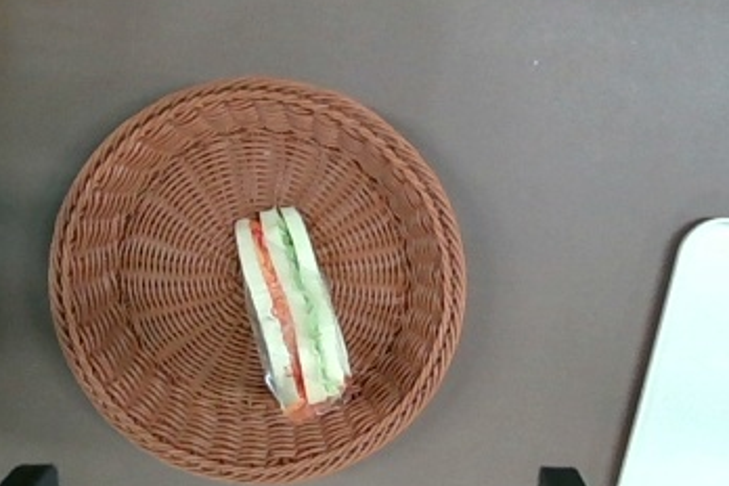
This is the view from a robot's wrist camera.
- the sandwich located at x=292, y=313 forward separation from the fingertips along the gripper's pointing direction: 0.365 m.
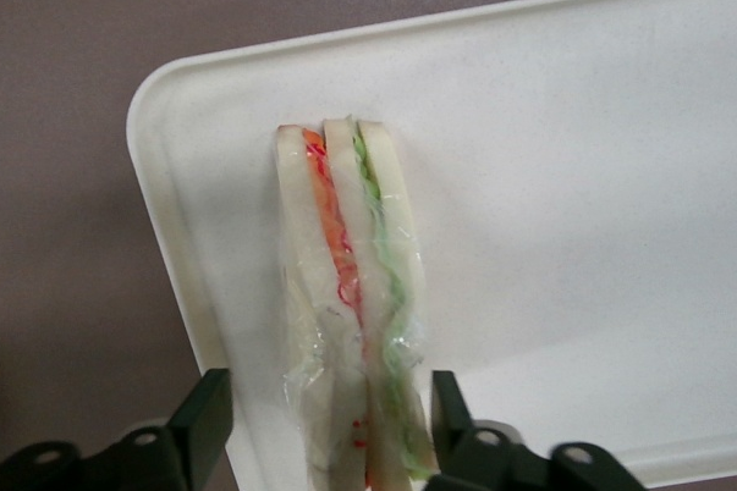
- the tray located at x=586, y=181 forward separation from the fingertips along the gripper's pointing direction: 0.072 m.
